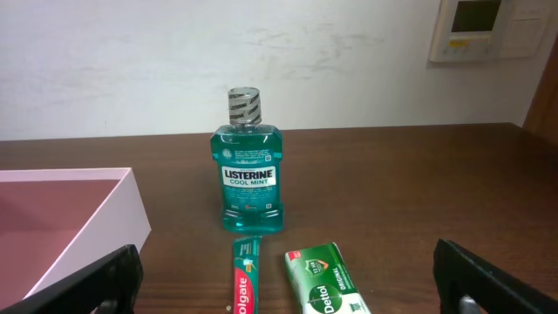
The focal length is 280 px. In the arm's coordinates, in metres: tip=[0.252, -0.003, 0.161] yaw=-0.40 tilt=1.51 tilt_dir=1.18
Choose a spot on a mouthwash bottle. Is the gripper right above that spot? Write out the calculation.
Mouthwash bottle: pixel (247, 142)
Spot straight below the gripper: below the image
Gap right in the image ~ -0.033 m
Gap up in the image ~ 0.202 m
Image right, in the arm's axes = (cos(yaw), sin(yaw)) = (cos(-0.40), sin(-0.40)) = (0.921, -0.389)
Image up, in the arm's axes = (-sin(yaw), cos(yaw)) = (0.389, 0.921)
Move = gap right * image right + gap up * image up = -0.033 * (0.921, -0.389) + 0.202 * (0.389, 0.921) = (0.048, 0.199) m
Target = tip + move = (0.252, -0.003) + (0.048, 0.199) = (0.300, 0.196) m
Distance to move = sqrt(0.048**2 + 0.199**2) = 0.205 m
Lined up (within 0.02 m)? 0.205 >= 0.02, so no
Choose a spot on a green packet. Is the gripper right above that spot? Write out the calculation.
Green packet: pixel (326, 291)
Spot straight below the gripper: below the image
Gap right in the image ~ 0.041 m
Gap up in the image ~ 0.098 m
Image right, in the arm's axes = (cos(yaw), sin(yaw)) = (cos(-0.40), sin(-0.40)) = (0.921, -0.389)
Image up, in the arm's axes = (-sin(yaw), cos(yaw)) = (0.389, 0.921)
Move = gap right * image right + gap up * image up = 0.041 * (0.921, -0.389) + 0.098 * (0.389, 0.921) = (0.076, 0.074) m
Target = tip + move = (0.252, -0.003) + (0.076, 0.074) = (0.328, 0.071) m
Distance to move = sqrt(0.076**2 + 0.074**2) = 0.106 m
Lined up (within 0.02 m)? 0.106 >= 0.02, so no
